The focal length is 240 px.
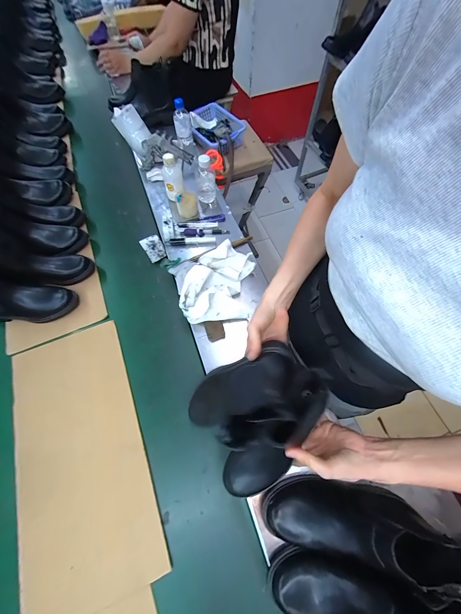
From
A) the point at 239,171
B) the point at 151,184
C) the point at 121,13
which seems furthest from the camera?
the point at 121,13

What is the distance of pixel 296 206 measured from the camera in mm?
1893

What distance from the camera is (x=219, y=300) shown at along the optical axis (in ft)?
1.871

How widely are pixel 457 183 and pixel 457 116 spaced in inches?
1.57

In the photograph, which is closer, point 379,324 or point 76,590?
point 379,324

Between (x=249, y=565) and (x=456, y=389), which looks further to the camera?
(x=249, y=565)

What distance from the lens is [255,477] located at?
0.379 m

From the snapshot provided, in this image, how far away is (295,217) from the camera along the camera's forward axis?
6.149 feet

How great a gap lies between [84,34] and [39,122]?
911 millimetres

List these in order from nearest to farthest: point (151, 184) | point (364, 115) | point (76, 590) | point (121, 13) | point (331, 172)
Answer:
1. point (364, 115)
2. point (331, 172)
3. point (76, 590)
4. point (151, 184)
5. point (121, 13)

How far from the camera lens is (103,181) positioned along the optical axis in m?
0.900

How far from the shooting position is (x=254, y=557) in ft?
1.401

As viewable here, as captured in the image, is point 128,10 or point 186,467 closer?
point 186,467

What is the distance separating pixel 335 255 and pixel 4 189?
91.9cm

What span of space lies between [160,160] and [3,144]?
50.4 centimetres

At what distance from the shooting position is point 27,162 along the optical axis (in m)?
0.806

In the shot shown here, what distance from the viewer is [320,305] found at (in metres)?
0.371

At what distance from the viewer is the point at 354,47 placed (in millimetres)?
1051

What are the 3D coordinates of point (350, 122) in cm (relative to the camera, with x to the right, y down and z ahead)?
(12.2, -18.8, 24.0)

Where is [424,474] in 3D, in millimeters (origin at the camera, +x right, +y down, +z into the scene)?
(244, 211, 295)

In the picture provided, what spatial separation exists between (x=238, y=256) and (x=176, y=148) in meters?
0.445

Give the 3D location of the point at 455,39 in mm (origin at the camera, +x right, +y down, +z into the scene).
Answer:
(136, -162, 142)

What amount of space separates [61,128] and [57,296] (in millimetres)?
802
